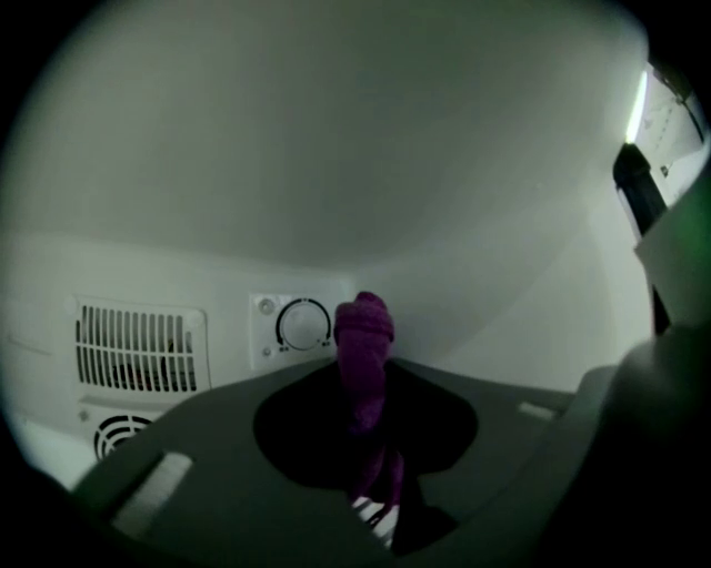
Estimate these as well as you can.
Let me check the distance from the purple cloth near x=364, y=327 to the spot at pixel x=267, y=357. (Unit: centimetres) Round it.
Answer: approx. 6 cm
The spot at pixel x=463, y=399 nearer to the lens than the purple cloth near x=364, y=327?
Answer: yes
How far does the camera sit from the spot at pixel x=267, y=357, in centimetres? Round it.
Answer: approx. 9 cm
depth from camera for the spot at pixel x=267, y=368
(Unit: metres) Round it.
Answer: approx. 0.09 m
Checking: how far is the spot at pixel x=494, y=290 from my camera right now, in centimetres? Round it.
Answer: approx. 7 cm
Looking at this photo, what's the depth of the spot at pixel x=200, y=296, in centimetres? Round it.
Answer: approx. 7 cm
